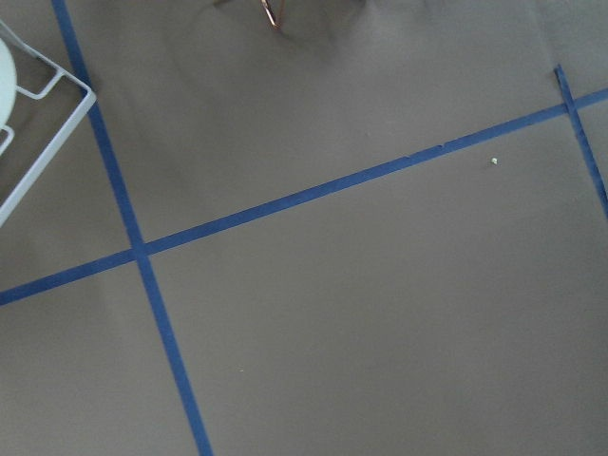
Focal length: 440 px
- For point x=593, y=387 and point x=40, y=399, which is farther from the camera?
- Point x=593, y=387
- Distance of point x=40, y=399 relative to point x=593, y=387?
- 46.3 cm
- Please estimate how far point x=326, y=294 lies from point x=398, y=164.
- 12.8 cm
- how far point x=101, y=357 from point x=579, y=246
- 42.1 cm
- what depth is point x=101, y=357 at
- 34.0 cm
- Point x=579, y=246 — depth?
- 40.2 cm
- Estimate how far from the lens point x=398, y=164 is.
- 38.3 cm
